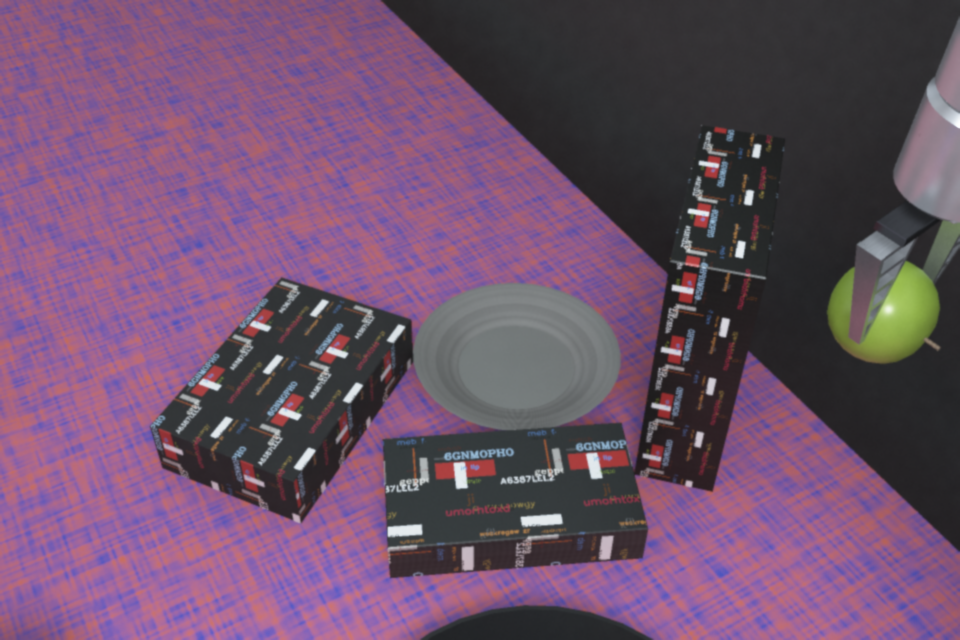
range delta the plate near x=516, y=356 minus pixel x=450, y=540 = 0.171 m
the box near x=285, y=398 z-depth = 0.815 m
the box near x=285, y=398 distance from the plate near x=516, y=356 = 0.201 m
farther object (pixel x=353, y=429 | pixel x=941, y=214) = Pixel x=353, y=429
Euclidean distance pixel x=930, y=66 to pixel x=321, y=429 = 0.514 m
